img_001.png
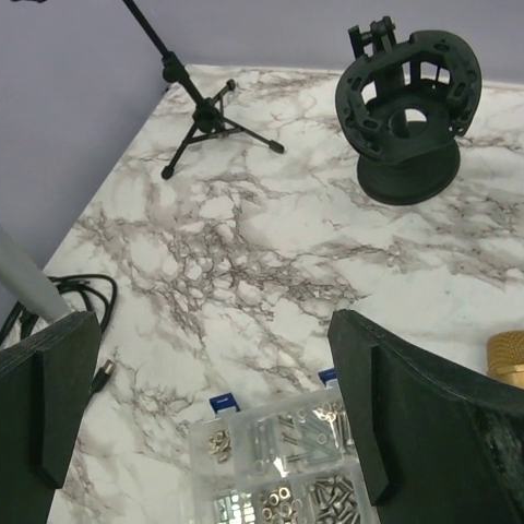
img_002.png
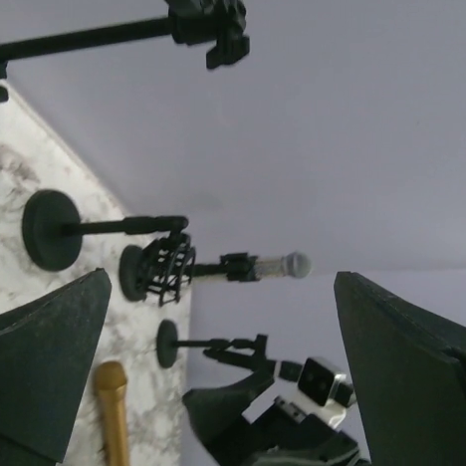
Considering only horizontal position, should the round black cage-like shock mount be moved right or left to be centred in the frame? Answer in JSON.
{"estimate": "right"}
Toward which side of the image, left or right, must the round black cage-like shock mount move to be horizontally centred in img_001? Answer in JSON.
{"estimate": "left"}
